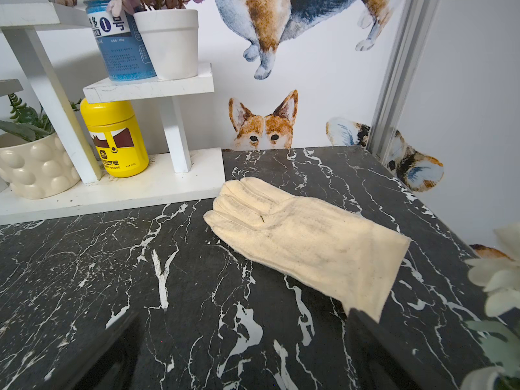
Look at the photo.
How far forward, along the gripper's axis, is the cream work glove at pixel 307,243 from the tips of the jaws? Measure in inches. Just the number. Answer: 6
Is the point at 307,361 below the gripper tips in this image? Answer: yes
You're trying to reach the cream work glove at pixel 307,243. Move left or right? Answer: right
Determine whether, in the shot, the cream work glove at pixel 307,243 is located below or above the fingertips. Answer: above
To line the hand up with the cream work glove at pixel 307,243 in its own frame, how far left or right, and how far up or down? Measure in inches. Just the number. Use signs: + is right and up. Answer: 3, -3
